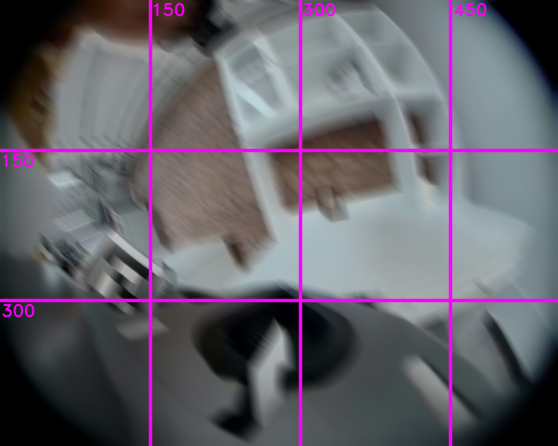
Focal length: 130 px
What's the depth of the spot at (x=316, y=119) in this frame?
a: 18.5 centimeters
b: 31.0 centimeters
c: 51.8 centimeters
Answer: c
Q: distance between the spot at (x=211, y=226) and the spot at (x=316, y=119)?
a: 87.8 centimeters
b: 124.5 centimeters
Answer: b
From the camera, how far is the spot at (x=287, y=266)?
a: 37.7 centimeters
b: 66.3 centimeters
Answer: a
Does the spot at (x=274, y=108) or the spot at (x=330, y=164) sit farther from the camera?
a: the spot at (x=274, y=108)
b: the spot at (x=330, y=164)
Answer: b
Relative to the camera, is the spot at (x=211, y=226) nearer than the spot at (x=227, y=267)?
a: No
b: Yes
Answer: a
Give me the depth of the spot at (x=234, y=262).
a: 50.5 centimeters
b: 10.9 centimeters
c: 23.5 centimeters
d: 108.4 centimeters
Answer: d
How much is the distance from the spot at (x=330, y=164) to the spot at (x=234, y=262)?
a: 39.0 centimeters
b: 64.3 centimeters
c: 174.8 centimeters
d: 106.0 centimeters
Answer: d
